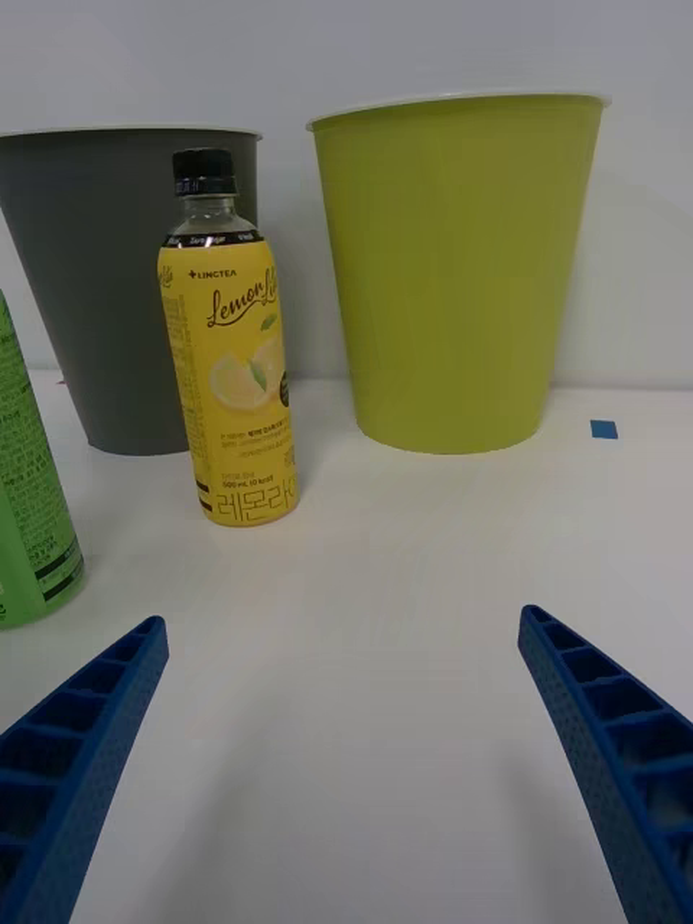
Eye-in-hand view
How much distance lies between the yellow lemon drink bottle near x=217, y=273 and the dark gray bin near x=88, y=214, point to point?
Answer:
Roughly 14.7cm in a straight line.
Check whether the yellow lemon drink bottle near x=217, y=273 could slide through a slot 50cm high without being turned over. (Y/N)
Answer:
Y
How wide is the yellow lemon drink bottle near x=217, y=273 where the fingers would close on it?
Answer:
Around 6.1cm, I'd say.
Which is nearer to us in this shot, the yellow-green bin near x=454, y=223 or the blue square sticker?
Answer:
The yellow-green bin is the nearer one.
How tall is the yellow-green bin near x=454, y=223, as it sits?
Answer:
It's 22.6cm tall.
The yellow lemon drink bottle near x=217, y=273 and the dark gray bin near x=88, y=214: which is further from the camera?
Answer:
I think the dark gray bin.
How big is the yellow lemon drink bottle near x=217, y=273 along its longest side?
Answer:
20.6cm, roughly.
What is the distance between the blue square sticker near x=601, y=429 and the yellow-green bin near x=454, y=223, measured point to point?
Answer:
It comes to 21.6cm.
